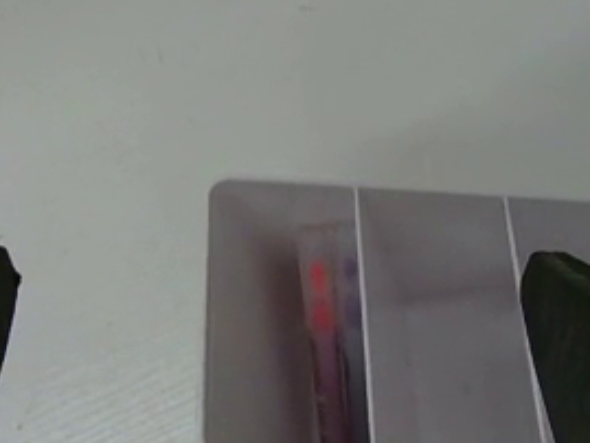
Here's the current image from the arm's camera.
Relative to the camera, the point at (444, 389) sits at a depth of 0.374 meters.
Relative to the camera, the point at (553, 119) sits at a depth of 0.416 meters.
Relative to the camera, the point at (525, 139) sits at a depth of 0.415 meters.
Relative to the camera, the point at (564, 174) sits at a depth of 0.403 meters.
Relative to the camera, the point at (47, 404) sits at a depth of 0.420 meters.
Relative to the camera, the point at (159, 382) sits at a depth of 0.411 meters.
